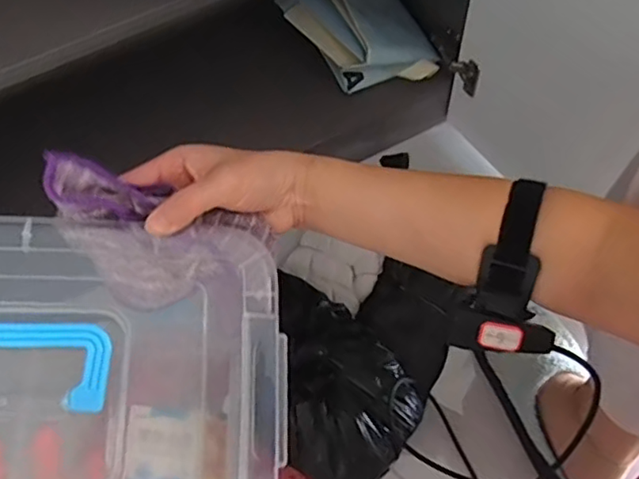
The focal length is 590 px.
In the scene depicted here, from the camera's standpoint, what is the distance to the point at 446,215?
0.393 metres

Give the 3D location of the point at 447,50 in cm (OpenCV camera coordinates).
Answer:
(17.6, -25.9, 79.1)

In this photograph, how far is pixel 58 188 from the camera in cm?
36.6

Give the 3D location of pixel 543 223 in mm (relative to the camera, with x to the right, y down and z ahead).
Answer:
(141, -10, 367)

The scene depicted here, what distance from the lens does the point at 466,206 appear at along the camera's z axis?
39.4 cm

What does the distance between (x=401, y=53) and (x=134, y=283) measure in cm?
53.8

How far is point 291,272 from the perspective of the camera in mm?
760

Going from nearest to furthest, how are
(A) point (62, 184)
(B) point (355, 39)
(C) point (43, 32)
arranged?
1. (A) point (62, 184)
2. (C) point (43, 32)
3. (B) point (355, 39)

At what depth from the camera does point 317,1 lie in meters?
0.779

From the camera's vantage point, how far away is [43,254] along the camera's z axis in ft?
1.238

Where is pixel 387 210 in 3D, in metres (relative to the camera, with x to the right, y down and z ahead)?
(0.047, -0.020, 0.403)

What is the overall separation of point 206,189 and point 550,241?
0.219 meters

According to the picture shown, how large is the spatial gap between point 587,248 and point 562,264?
2.0 centimetres

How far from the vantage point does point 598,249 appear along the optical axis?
0.336 m

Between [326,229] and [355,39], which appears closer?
[326,229]

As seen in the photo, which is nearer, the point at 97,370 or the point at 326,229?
the point at 97,370

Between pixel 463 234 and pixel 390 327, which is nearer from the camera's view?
pixel 463 234

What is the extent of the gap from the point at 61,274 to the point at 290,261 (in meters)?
0.401

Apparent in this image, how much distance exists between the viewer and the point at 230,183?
386mm

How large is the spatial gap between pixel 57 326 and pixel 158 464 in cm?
34.7

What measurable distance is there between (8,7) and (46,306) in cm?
38.7

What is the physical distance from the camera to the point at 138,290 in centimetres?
38.1

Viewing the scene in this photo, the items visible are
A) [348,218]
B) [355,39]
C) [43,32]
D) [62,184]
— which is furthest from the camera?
[355,39]
